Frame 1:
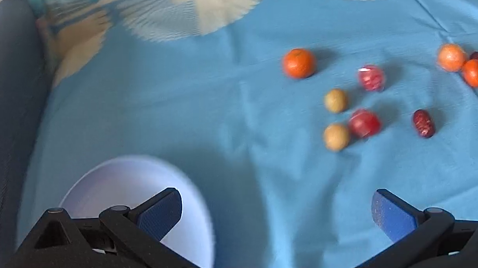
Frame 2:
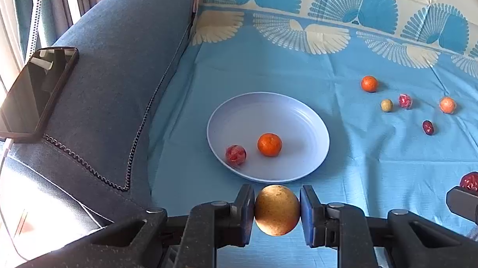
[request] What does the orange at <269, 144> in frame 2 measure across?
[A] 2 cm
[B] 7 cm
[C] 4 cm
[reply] C
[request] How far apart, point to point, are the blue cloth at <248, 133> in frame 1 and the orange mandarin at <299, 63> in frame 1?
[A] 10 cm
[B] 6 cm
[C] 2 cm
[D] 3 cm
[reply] A
